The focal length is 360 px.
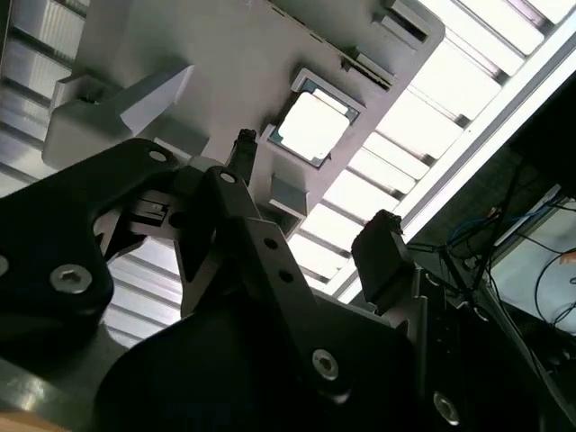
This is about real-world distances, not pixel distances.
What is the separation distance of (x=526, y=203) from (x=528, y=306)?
50.9 centimetres

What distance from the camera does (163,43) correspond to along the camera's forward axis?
25.2 cm

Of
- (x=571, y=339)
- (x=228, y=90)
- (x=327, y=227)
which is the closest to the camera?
(x=228, y=90)

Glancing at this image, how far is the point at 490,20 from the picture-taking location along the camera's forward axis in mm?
246

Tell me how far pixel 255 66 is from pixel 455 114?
162 mm

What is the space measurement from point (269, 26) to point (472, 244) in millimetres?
1277

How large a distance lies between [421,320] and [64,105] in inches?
5.95

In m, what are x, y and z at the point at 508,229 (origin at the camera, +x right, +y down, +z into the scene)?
(0.669, 0.047, 1.064)

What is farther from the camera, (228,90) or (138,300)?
(138,300)

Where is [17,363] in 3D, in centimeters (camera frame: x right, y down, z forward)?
(-4.0, 2.2, 5.3)

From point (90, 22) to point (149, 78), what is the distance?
89mm

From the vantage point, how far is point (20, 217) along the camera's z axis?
6.7 centimetres

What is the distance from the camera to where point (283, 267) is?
0.264 ft

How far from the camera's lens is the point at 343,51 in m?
0.250

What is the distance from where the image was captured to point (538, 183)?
1.157 meters

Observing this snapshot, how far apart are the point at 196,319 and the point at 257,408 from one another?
2.0cm

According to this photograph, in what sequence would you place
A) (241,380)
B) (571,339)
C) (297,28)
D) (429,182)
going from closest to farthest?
(241,380), (297,28), (429,182), (571,339)

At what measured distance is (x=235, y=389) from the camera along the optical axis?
6.1 cm

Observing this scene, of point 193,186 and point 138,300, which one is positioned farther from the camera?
point 138,300

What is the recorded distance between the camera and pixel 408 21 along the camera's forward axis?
0.725 feet

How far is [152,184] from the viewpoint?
0.098 metres

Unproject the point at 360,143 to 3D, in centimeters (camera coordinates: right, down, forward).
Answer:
(6.0, -5.7, 28.8)
